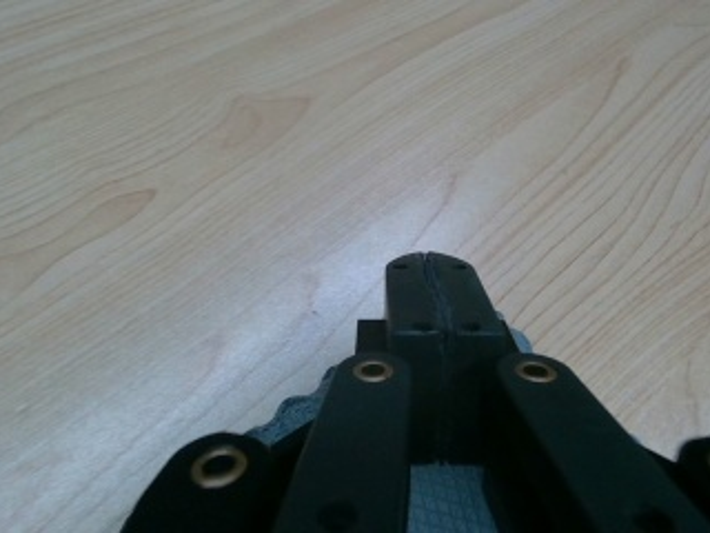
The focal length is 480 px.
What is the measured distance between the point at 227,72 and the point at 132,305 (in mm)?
101

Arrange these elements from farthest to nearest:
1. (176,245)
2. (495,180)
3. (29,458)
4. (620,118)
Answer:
1. (620,118)
2. (495,180)
3. (176,245)
4. (29,458)

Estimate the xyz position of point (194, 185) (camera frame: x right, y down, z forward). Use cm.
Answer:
(-5.4, -2.7, 16.4)

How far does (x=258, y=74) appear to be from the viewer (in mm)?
192

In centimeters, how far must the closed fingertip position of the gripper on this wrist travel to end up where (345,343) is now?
3.6

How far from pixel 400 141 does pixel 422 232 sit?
4.1 centimetres

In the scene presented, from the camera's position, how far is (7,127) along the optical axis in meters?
0.171

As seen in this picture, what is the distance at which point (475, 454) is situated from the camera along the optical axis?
8.5 cm

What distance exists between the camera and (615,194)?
0.174 metres

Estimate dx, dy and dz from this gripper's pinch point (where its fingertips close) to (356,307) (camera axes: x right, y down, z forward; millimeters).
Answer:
(-14, 5, 33)

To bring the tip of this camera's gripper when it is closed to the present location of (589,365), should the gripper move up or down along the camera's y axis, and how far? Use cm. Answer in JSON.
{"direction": "down", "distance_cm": 2.2}

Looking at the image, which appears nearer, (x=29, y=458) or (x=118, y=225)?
(x=29, y=458)

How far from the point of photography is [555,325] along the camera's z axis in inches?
5.77

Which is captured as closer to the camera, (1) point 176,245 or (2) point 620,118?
(1) point 176,245

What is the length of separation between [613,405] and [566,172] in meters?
0.087

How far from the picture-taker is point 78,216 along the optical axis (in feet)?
0.511

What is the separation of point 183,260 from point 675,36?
24.6 cm

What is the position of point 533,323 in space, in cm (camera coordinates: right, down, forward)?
(5.5, 1.8, 14.6)

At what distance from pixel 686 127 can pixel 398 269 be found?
161mm

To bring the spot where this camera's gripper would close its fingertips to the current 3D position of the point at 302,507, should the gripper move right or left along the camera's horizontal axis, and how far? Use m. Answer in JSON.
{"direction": "left", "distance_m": 0.020}

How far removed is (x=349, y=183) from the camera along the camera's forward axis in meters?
0.169

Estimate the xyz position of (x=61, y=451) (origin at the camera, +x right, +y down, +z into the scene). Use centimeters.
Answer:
(-7.3, 4.6, 12.2)

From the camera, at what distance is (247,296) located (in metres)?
0.146

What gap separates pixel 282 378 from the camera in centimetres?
13.4

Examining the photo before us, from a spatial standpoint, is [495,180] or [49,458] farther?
[495,180]

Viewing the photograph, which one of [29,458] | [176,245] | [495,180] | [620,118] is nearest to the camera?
[29,458]
